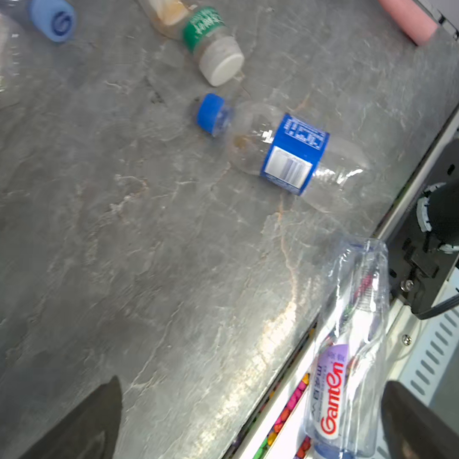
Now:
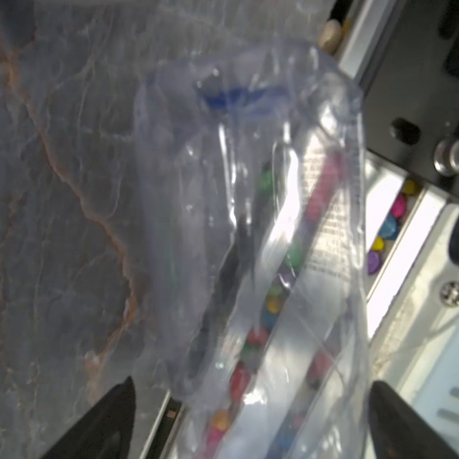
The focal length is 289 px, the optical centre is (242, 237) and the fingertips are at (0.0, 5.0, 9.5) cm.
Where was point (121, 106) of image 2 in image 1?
[308, 236]
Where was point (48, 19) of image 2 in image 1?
[295, 206]
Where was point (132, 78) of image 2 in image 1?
[313, 229]
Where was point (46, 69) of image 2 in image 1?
[290, 218]
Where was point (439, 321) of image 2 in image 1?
[402, 352]
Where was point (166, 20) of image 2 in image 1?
[327, 218]
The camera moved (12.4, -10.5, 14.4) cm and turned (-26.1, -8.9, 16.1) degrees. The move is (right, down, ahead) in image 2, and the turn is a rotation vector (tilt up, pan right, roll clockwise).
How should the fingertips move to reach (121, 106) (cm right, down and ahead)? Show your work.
In image 1: (308, 236)
Lens distortion: small
Corrected for the turn = (308, 236) rotated by (26.1, 8.9, -16.1) degrees = (346, 61)
Disparity in x = 346 - 121 = 225 px
Pixels from centre = 346 - 242 = 104 px
Depth = (focal length * move right - pixels from centre * move ahead) / disparity = (289 * 12.4 - 104 * 14.4) / 225 = (3583.6 - 1497.6) / 225 = 2086 / 225 = 9.3 cm
Right of the camera: about -3.8 cm
Down from the camera: about -3.9 cm
From the fingertips = (right, down, depth) - fingertips = (-3.8, -3.9, 9.3) - (0.0, 5.0, 9.5) = (-3.8, -8.9, -0.2) cm
If I closed now, would that point be between the fingertips? no
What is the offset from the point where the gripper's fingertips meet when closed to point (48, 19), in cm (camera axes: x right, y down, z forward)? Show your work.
In image 1: (295, 206)
Lens distortion: small
Corrected for the turn = (295, 206) rotated by (26.1, 8.9, -16.1) degrees = (324, 26)
Disparity in x = 324 - 48 = 276 px
Pixels from centre = 324 - 242 = 82 px
Depth = (focal length * move right - pixels from centre * move ahead) / disparity = (289 * 12.4 - 82 * 14.4) / 276 = (3583.6 - 1180.8) / 276 = 2402.8 / 276 = 8.7 cm
Right of the camera: about -5.8 cm
Down from the camera: about -6.2 cm
From the fingertips = (right, down, depth) - fingertips = (-5.8, -6.2, 8.7) - (0.0, 5.0, 9.5) = (-5.8, -11.2, -0.8) cm
If I closed now, would that point be between the fingertips? no
